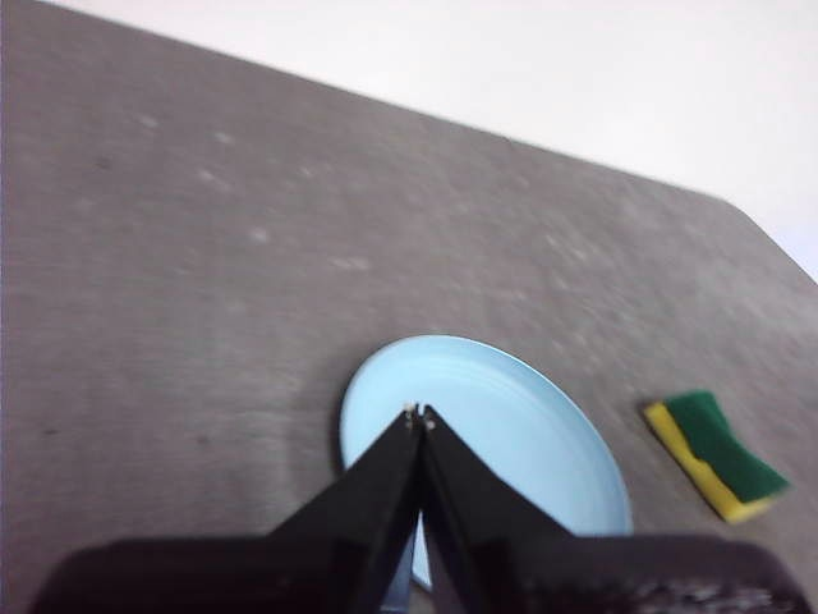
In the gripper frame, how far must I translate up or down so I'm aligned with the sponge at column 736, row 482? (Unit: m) down: 0.210
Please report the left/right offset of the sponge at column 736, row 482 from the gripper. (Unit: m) right: 0.243
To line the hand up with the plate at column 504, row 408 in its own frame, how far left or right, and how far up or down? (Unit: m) right: 0.064, down: 0.153
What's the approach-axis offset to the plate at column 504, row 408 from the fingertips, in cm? 26.9
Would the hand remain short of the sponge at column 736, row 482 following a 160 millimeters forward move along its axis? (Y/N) Y
